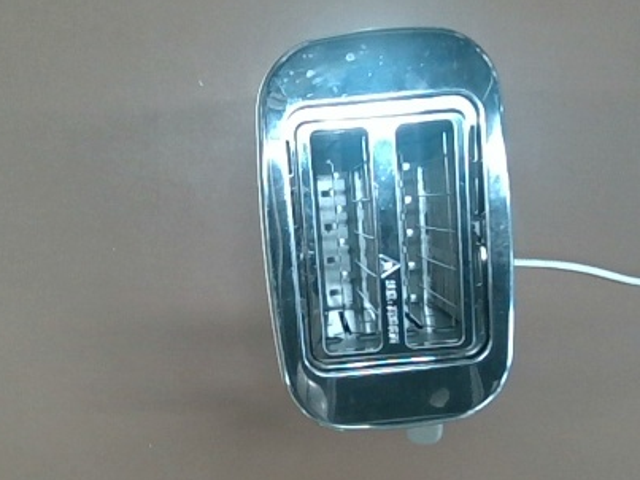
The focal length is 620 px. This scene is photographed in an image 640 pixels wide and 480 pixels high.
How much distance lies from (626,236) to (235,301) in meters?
0.365

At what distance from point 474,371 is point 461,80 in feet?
0.588

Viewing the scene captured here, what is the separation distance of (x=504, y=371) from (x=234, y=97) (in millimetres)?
330

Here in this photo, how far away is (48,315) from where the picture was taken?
559 mm

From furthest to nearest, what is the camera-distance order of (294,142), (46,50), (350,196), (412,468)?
1. (412,468)
2. (46,50)
3. (350,196)
4. (294,142)

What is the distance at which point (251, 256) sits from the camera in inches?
22.24

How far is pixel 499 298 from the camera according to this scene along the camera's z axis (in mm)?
393

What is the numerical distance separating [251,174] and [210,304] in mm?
126

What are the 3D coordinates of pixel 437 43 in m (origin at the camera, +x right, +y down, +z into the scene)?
(0.070, -0.116, 0.380)

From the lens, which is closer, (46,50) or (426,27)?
(426,27)

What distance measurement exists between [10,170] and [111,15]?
16.7cm

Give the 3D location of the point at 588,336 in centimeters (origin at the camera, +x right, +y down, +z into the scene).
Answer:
(25.1, 9.1, 58.2)

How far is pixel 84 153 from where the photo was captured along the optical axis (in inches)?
21.78

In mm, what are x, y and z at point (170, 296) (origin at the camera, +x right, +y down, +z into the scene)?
(-139, 53, 564)

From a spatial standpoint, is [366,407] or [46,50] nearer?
[366,407]

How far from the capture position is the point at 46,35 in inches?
21.54

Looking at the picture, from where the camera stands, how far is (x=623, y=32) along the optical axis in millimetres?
568

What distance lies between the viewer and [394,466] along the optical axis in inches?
22.91

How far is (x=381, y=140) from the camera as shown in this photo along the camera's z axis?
38.4 cm

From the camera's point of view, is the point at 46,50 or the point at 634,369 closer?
the point at 46,50

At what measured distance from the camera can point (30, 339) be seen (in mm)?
559

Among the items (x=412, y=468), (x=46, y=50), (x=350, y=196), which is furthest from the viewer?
(x=412, y=468)

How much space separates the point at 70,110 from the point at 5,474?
35.4cm
